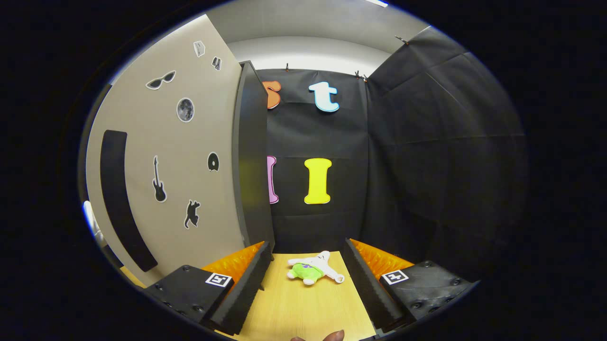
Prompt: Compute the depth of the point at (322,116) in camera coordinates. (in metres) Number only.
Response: 0.788

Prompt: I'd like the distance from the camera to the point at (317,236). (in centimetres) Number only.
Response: 82.6

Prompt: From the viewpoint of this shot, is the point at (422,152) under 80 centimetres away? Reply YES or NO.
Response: YES.

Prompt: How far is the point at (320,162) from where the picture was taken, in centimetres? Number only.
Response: 80.5

